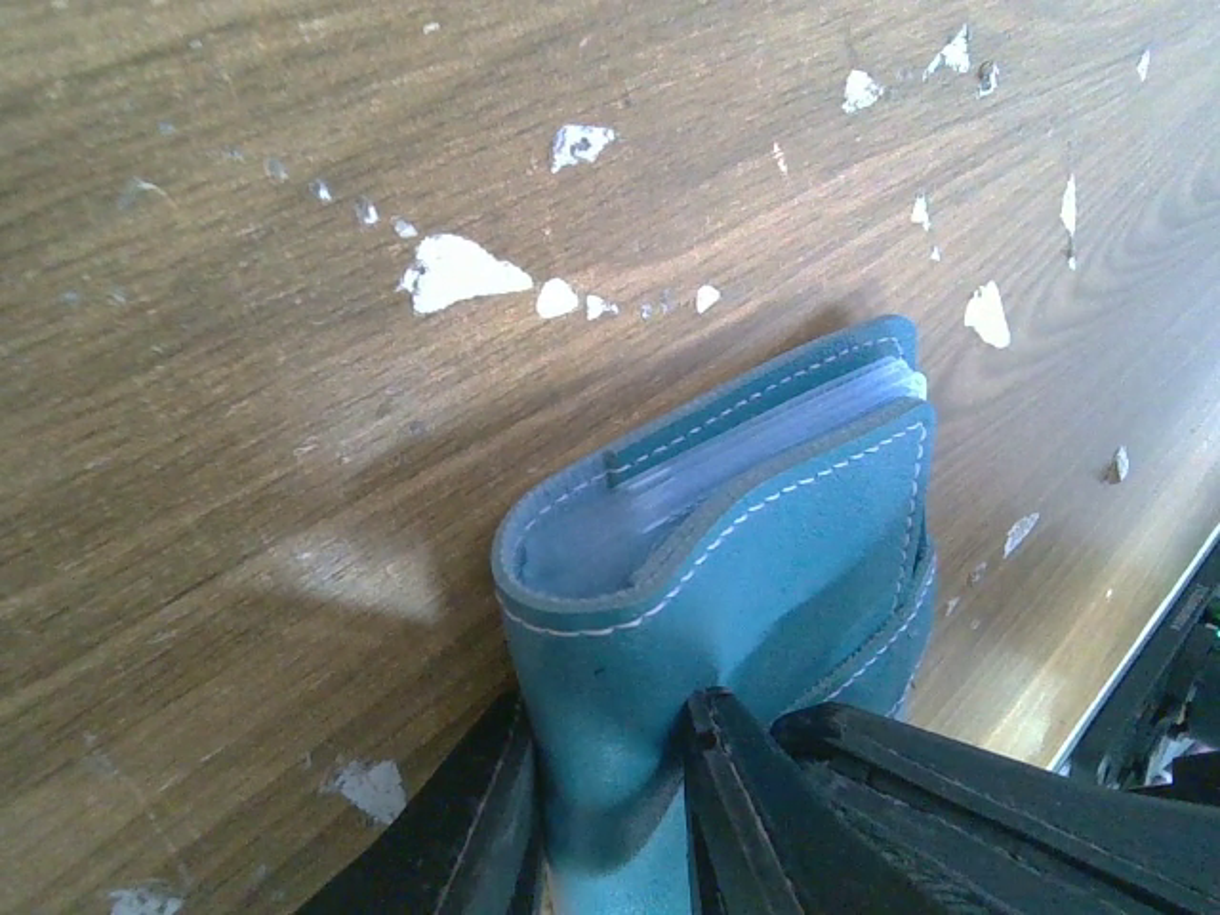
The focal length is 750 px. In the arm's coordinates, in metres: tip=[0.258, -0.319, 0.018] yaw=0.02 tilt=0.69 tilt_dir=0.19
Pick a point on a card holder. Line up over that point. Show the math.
Card holder: at (782, 589)
Going straight down, the gripper lands at: (613, 733)
Error right in the picture ≈ 0.020 m
Error up in the picture ≈ 0.018 m
Picture right, in the arm's axes = (cos(yaw), sin(yaw)) = (cos(0.02), sin(0.02)) = (1.000, 0.020)
Picture up, in the arm's axes = (-sin(yaw), cos(yaw)) = (-0.020, 1.000)
Move = error right * picture right + error up * picture up = 0.020 * (1.000, 0.020) + 0.018 * (-0.020, 1.000) = (0.020, 0.018) m
Target = tip + move = (0.258, -0.319) + (0.020, 0.018) = (0.278, -0.301) m
Length of the move = sqrt(0.020^2 + 0.018^2) = 0.027 m
Lined up before moving (within 0.02 m)? 0.027 >= 0.02, so no
